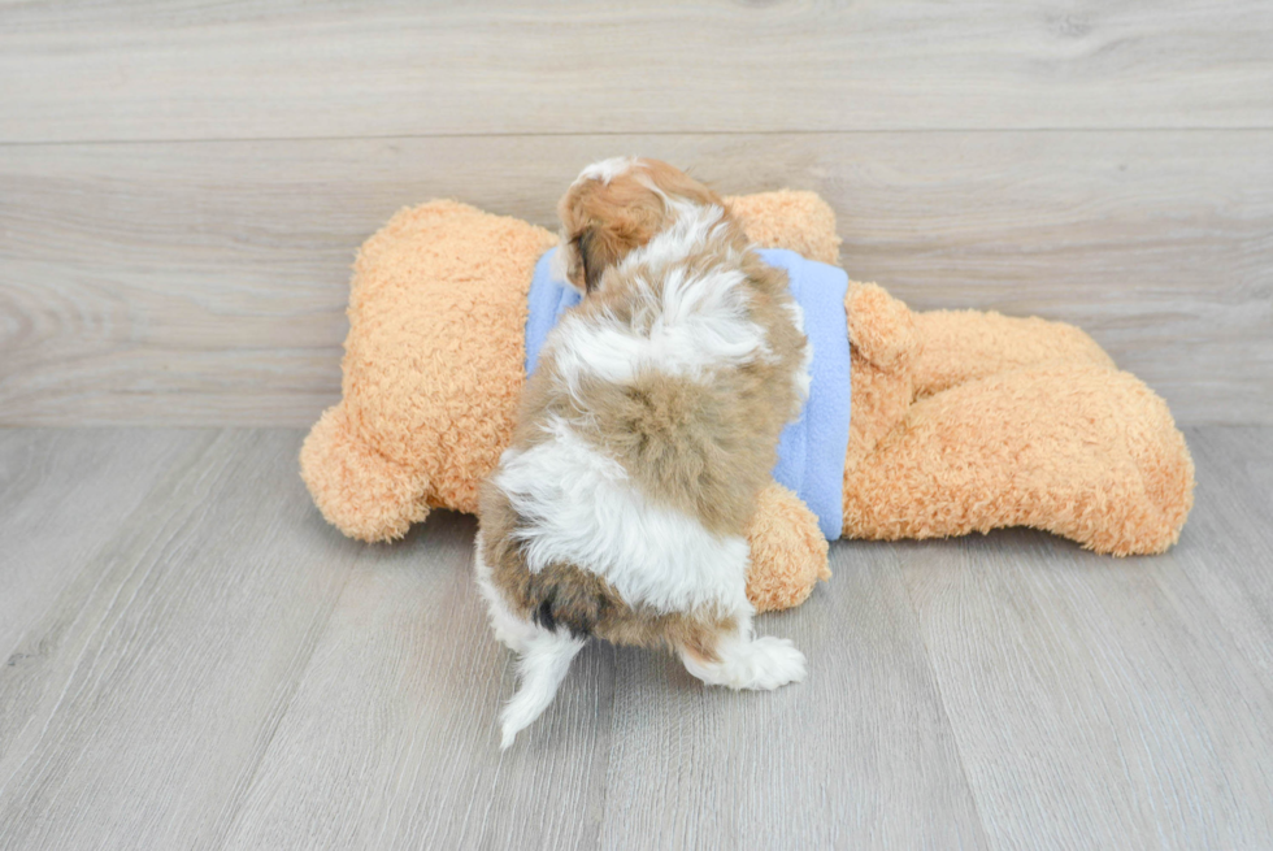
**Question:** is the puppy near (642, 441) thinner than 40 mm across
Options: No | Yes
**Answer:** No

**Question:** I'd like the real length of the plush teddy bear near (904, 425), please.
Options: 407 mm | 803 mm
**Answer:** 407 mm

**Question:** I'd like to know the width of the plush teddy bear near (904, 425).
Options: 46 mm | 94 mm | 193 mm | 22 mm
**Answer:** 193 mm

